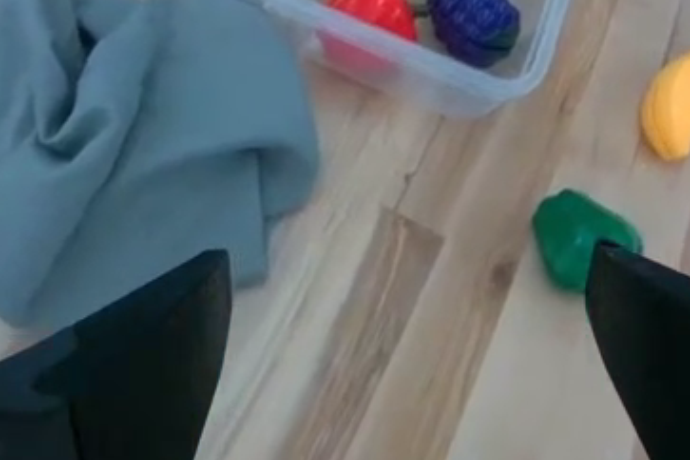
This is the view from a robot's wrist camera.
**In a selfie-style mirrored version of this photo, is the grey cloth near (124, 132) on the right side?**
Yes.

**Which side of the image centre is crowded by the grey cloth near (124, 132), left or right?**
Left.

